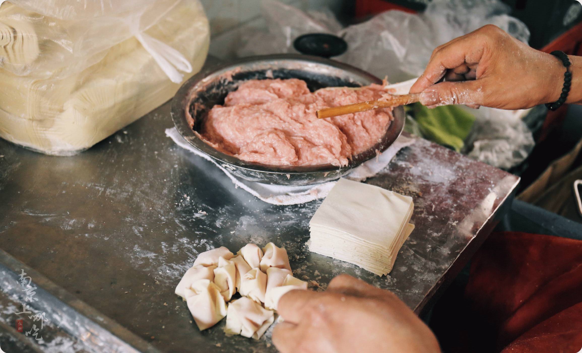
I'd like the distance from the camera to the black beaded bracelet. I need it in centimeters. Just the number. 57.8
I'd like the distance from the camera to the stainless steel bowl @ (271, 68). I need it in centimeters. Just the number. 72.3
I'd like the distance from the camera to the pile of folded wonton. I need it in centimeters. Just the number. 50.3
